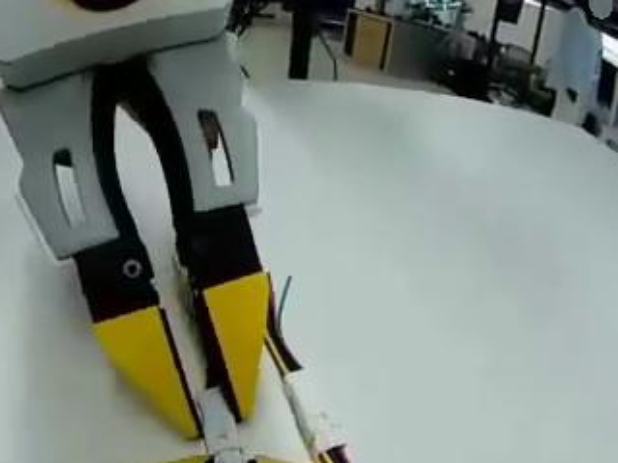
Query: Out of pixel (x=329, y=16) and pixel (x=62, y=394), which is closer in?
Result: Pixel (x=62, y=394)
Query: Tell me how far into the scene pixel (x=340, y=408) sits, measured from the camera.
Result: 5.5in
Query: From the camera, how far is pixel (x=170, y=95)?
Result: 4.7in
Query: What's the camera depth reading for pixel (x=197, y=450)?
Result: 4.6in
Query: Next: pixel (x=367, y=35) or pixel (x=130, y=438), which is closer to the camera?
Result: Pixel (x=130, y=438)
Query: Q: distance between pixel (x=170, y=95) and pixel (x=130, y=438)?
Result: 4.5in
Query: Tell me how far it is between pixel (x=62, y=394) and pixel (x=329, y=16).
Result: 248.8in
